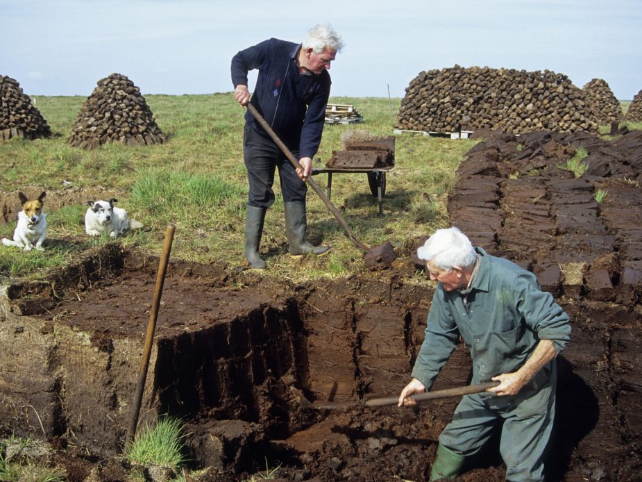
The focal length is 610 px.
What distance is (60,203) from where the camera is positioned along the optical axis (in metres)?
8.94

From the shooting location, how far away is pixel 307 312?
5.65 meters

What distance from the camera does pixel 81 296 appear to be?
5483 millimetres

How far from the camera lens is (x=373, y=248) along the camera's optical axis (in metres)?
6.04

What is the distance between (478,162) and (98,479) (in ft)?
25.6

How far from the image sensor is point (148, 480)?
12.8 feet

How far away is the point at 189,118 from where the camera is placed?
18.4m

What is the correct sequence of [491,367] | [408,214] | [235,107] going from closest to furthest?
[491,367] < [408,214] < [235,107]

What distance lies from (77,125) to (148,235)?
27.5 feet

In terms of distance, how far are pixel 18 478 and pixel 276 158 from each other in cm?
332

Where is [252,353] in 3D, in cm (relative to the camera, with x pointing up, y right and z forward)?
(-97, -59, 520)

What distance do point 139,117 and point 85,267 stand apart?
28.6ft

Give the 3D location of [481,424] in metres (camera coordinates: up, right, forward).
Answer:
(-1.25, 1.09, 4.13)

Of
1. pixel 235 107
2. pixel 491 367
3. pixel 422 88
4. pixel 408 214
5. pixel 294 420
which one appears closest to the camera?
pixel 491 367

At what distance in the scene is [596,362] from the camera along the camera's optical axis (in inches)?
189

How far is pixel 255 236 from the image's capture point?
5.88 metres

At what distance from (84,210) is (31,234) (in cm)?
167

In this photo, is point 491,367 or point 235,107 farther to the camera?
point 235,107

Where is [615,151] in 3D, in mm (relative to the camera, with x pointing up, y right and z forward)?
(1507, 4934, 10150)

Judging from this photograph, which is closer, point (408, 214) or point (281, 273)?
point (281, 273)

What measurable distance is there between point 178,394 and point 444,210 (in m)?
4.46

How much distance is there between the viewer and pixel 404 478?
465 cm
